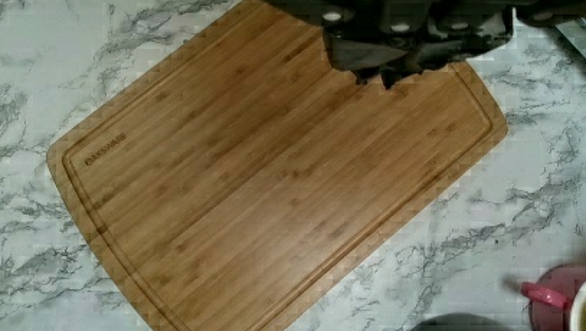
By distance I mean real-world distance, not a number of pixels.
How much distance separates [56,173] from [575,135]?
54.9 centimetres

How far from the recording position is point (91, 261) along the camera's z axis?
45.8 centimetres

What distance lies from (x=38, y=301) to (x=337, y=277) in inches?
11.90

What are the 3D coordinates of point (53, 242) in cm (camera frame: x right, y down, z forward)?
(-24.5, 7.9, 46.2)

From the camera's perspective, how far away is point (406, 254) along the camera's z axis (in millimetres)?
455

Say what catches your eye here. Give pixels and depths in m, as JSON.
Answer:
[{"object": "board", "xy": [275, 186], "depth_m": 0.454}]

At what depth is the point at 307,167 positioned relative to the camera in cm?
45.6

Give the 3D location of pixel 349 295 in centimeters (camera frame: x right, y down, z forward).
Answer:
(5.7, 13.1, 45.0)

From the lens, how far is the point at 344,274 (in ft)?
1.46

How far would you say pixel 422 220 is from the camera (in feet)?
1.51

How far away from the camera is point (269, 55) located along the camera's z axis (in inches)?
18.77

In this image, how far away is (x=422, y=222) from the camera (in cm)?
46.0

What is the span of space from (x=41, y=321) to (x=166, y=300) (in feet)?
0.43

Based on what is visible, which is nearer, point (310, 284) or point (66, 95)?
point (310, 284)

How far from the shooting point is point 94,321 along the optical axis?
449mm

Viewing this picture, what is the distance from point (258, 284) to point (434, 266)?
7.03 inches

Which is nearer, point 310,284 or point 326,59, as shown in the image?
point 310,284
